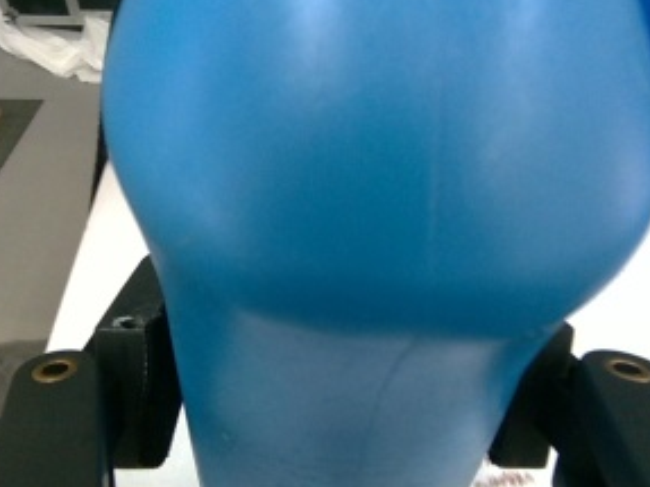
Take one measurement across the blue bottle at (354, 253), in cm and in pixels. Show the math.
Actual size ≈ 4.6 cm
Edges: (152, 253), (628, 253)
Size in pixels = 628 − 152 = 476 px
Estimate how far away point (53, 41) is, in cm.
177.8
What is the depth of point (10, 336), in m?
1.066
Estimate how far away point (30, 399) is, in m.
0.063
